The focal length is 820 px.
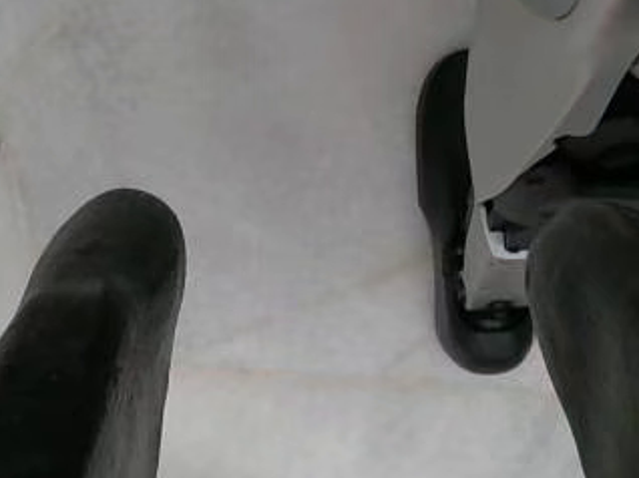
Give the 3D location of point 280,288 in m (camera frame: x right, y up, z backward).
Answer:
(-0.026, -0.034, -0.554)

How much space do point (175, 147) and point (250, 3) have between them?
10.7 cm

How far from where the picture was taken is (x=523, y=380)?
55.1cm

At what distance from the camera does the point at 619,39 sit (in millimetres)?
197

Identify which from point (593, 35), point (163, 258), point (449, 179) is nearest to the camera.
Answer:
point (163, 258)

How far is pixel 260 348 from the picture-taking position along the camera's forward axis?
56.0 cm

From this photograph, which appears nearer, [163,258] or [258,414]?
[163,258]

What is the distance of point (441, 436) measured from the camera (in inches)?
22.07

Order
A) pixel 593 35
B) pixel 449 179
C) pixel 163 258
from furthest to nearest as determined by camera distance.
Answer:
pixel 449 179 > pixel 593 35 > pixel 163 258

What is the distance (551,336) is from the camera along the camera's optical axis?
9.8 cm

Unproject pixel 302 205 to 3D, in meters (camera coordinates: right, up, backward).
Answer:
(-0.011, 0.021, -0.545)

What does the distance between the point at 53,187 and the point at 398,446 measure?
0.294 meters

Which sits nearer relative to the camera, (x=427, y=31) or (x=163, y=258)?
(x=163, y=258)

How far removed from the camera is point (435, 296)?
1.787 ft

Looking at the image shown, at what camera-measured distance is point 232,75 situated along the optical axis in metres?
0.533

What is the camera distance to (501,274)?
0.428 m

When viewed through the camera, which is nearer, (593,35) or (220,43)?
(593,35)

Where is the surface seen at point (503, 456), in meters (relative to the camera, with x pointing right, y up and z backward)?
(0.125, -0.148, -0.560)

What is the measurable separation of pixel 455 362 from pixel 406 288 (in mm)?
60

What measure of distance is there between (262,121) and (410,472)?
0.260m

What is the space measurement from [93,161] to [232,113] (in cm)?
10.0

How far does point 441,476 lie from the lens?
0.565 metres

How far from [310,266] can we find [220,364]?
93mm
